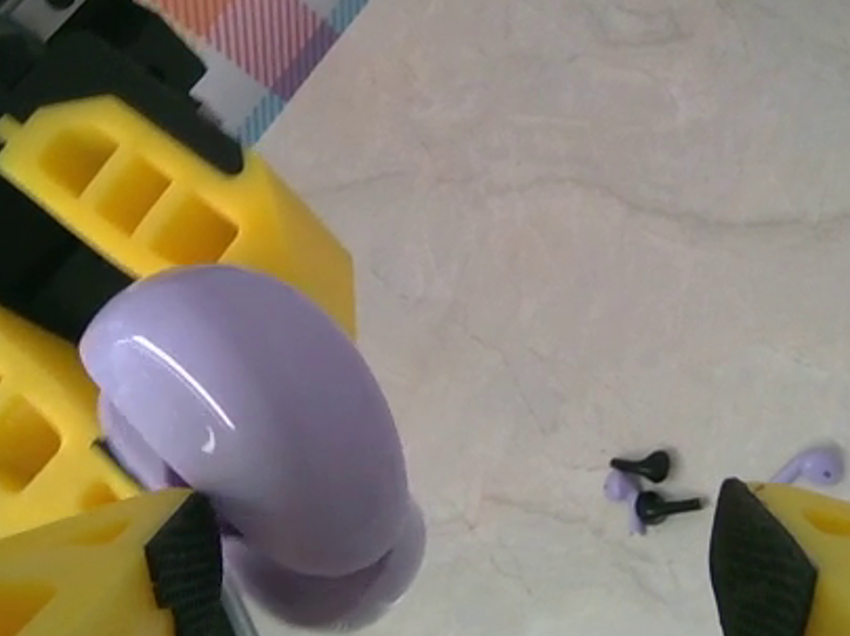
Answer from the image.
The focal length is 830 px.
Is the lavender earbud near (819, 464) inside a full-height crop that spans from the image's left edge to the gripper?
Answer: no
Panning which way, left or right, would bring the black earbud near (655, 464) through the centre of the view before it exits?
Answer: right
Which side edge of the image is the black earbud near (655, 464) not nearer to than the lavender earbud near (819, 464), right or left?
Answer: right
